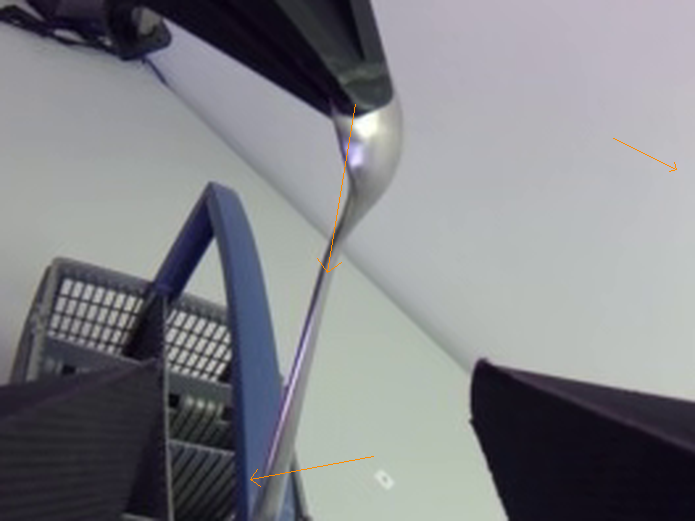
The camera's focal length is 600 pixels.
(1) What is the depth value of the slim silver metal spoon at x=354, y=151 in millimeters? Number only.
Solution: 135
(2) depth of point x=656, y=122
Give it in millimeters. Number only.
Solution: 603
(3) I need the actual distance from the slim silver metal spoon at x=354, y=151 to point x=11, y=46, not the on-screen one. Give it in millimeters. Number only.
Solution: 855
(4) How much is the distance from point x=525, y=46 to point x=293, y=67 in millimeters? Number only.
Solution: 617
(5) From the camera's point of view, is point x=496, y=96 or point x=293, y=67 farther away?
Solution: point x=496, y=96
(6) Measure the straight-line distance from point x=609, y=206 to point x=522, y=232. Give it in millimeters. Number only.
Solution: 113
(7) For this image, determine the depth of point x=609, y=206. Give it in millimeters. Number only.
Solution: 648
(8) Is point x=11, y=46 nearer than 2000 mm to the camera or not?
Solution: Yes.
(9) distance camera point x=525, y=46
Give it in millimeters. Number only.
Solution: 667
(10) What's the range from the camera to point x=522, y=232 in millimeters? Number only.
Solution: 707
